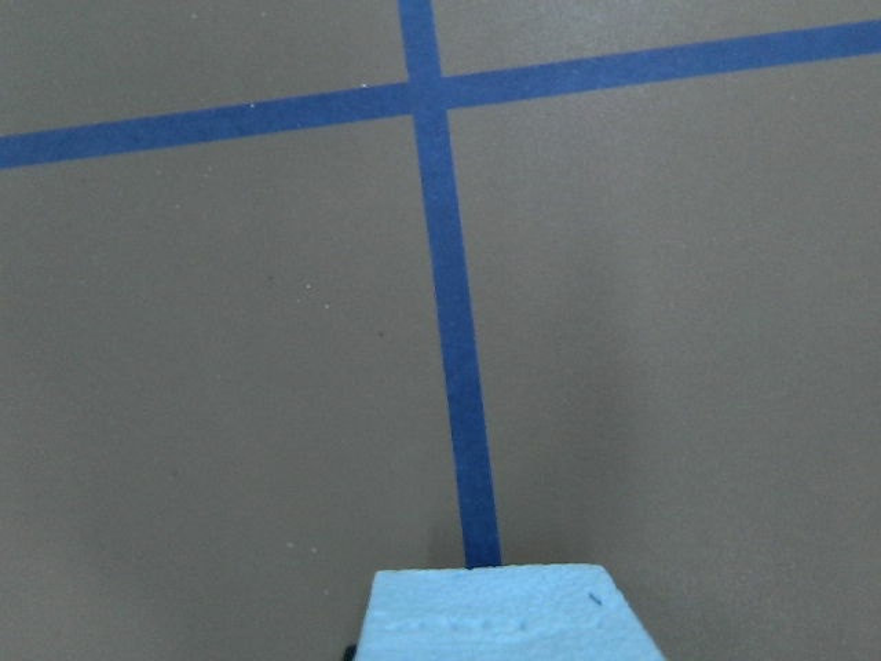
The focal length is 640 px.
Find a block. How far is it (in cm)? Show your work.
Location: (518, 612)
Edges: (368, 612), (632, 612)
Apparent size = 632 - 368 = 264 px
Physical size ≈ 5.7 cm
Distance = focal length · physical size / apparent size = 640 · 5.7 / 264 = 13.8 cm
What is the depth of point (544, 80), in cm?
18.6
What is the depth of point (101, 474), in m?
0.18
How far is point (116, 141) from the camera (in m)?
0.19
